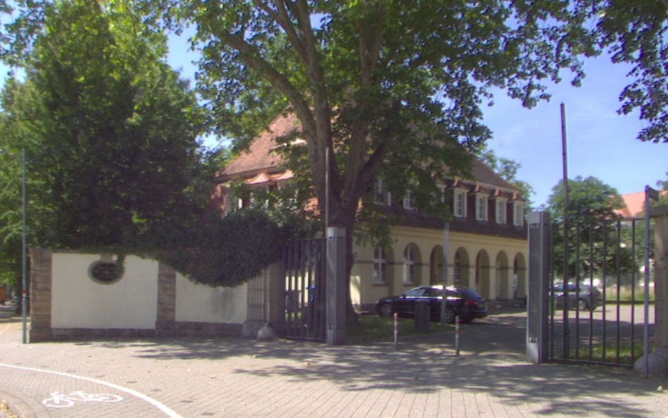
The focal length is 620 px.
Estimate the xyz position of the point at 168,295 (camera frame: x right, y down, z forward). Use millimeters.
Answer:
(-5193, 2591, 19098)

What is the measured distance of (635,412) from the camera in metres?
7.81

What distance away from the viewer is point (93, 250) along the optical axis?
62.2 feet

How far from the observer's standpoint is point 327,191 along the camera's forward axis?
20197 millimetres

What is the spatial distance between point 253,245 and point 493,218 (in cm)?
2448

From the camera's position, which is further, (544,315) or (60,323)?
(60,323)

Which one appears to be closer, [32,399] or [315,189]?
[32,399]

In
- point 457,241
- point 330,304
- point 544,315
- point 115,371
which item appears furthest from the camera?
point 457,241

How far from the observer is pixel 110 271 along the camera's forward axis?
19.9 meters

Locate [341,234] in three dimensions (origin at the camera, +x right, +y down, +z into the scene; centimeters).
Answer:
(19, 65, 1683)

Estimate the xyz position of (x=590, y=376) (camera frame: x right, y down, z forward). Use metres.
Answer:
(4.46, 2.85, 11.33)

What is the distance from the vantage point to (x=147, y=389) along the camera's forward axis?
9009mm

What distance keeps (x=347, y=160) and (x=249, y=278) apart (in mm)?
5110

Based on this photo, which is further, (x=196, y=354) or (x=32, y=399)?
(x=196, y=354)

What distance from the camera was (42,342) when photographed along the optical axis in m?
17.7

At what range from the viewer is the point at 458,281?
39.9 m

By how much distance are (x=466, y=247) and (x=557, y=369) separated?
78.4 feet

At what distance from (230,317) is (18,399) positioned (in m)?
10.6

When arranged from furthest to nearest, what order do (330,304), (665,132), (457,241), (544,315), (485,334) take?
(457,241)
(485,334)
(665,132)
(330,304)
(544,315)

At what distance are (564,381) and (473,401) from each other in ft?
9.91

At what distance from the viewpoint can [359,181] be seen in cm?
2076

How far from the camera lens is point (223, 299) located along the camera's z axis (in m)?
18.7

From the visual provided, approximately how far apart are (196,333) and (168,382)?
9147 millimetres
